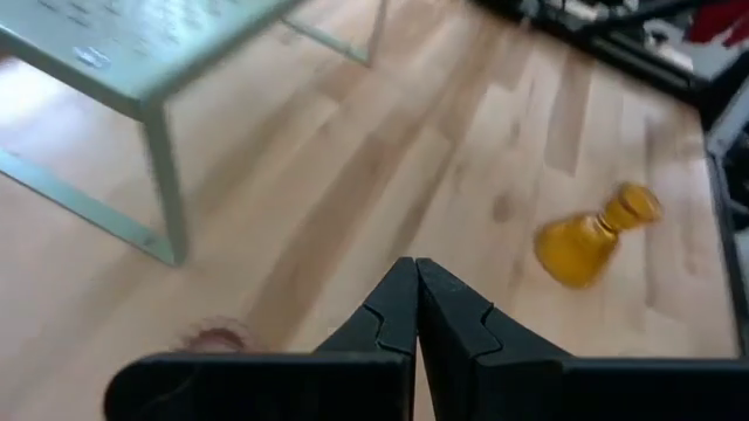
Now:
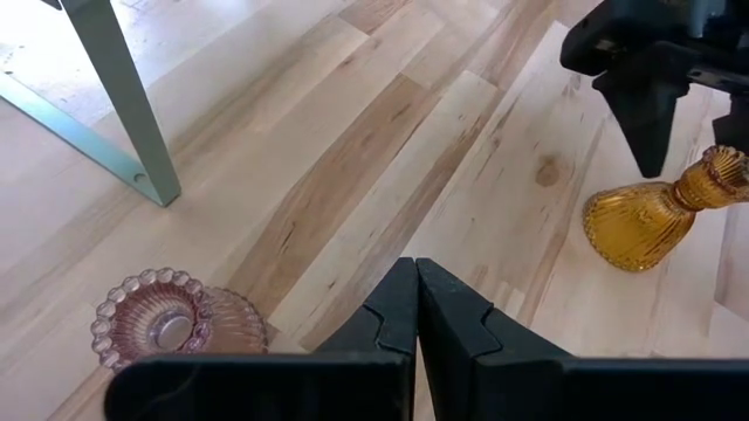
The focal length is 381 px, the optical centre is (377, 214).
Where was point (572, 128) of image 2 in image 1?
[517, 170]
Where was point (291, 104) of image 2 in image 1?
[280, 166]
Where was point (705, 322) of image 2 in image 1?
[640, 323]
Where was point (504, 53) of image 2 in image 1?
[455, 111]
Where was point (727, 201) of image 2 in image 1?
[638, 223]
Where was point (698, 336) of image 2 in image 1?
[637, 334]
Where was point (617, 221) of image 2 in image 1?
[562, 246]
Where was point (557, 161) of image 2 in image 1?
[509, 200]
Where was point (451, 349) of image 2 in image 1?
on the gripper
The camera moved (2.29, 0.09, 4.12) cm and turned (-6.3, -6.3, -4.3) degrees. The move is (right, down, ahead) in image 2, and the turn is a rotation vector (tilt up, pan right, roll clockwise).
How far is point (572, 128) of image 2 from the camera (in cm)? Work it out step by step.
Match in image 1: (517, 170)
Lens distortion: small
With the camera's turn undone = (517, 170) rotated by (6.3, 6.3, 4.3) degrees = (575, 137)
Parallax in y = 137 - 128 = 9 px, too small to triangulate
Depth by eye ≈ 35.0 cm
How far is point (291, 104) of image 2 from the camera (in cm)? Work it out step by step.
Match in image 1: (280, 166)
Lens distortion: small
With the camera's turn undone = (280, 166) rotated by (6.3, 6.3, 4.3) degrees = (327, 119)
Parallax in x = 327 - 291 = 36 px
Pixels from centre = 327 - 377 = -50 px
Depth = (focal length · move right - pixels from centre · move ahead) / parallax = (381 · 2.29 - (-50) · 4.12) / 36 = (872.49 - (-206)) / 36 = 1078.49 / 36 = 30.0 cm
